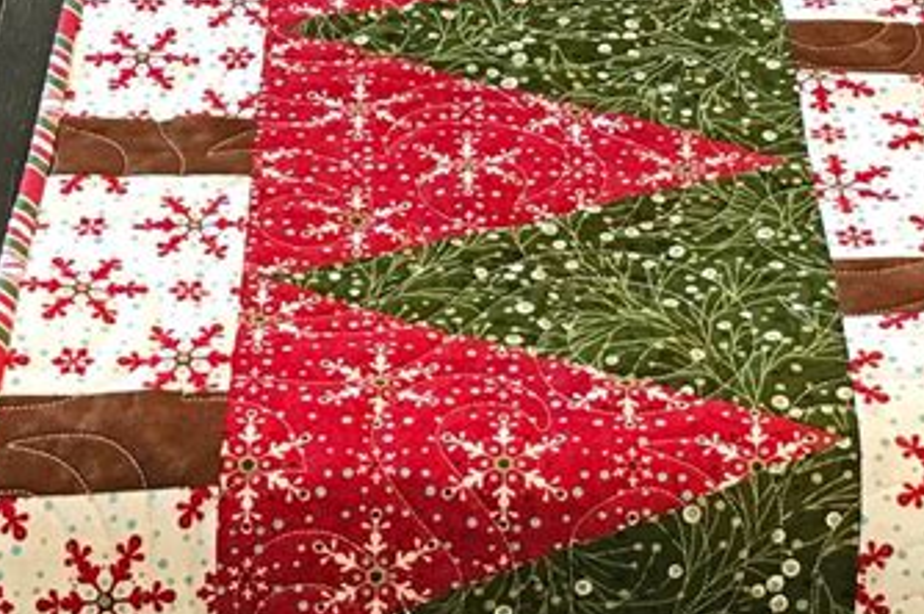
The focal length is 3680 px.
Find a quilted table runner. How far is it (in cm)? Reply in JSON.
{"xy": [529, 217], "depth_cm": 145.0}
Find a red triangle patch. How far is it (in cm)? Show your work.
Pixel: (435, 466)
Endpoints: (219, 499), (823, 432)
Size in pixels = sqrt((823 - 219)**2 + (499 - 432)**2) = 608 px
Real size ~ 22.4 cm
Depth = focal length * real size / size in pixels = 3680 * 22.4 / 608 = 135.6 cm
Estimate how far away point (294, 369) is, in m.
1.384
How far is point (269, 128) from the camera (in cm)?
149.8
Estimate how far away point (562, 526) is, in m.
1.354
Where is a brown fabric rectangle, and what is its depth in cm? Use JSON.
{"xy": [106, 443], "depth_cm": 136.0}
